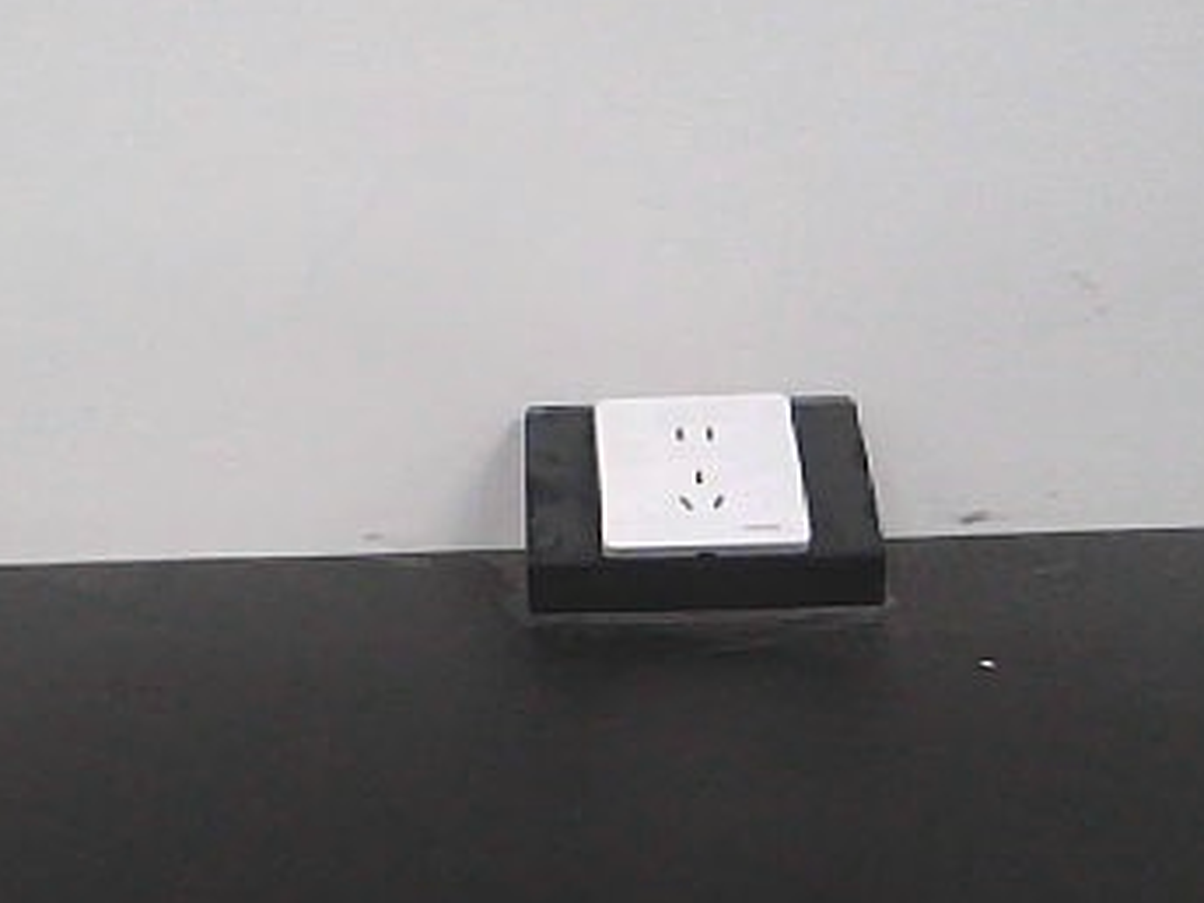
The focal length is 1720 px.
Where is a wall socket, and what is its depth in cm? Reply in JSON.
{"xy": [698, 467], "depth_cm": 72.9}
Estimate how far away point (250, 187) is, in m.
0.756
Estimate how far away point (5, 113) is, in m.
0.748
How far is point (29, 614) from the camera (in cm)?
74.1
